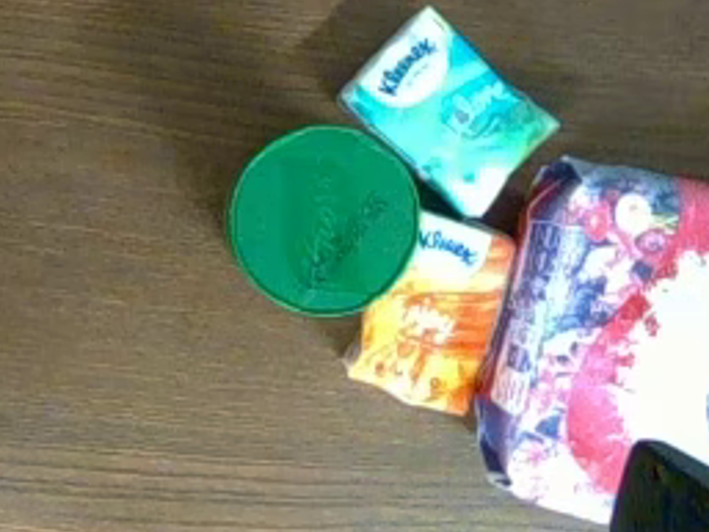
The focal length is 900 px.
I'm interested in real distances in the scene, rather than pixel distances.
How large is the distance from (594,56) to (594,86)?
0.044ft

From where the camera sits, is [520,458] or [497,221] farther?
[497,221]

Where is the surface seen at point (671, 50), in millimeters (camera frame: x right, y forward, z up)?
(136, 418, 96)

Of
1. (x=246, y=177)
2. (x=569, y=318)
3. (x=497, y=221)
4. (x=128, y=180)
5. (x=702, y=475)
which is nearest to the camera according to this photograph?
(x=702, y=475)

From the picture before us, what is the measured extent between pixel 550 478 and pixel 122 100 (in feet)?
0.754

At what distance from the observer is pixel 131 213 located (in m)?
0.384

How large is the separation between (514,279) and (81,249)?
7.18 inches

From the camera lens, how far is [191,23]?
1.255 feet

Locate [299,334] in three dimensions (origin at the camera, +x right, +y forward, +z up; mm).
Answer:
(-26, 400, -30)

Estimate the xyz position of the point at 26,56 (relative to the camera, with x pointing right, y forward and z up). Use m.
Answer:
(-0.144, 0.371, 0.092)

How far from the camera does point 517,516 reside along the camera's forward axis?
42.2 cm

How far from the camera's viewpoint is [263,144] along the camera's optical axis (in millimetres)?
392

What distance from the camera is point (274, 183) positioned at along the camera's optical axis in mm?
310

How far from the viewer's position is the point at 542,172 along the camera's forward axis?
0.393m

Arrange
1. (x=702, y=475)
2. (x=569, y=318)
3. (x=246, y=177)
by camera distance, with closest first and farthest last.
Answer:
1. (x=702, y=475)
2. (x=246, y=177)
3. (x=569, y=318)

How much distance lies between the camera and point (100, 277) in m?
0.384

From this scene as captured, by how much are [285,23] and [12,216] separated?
0.485 feet

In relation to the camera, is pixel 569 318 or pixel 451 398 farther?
pixel 451 398

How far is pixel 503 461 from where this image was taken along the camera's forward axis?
36.9cm

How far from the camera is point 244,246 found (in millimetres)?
311

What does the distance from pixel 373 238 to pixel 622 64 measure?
0.167m

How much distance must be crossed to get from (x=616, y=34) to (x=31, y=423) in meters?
0.309

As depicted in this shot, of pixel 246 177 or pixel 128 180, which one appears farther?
pixel 128 180
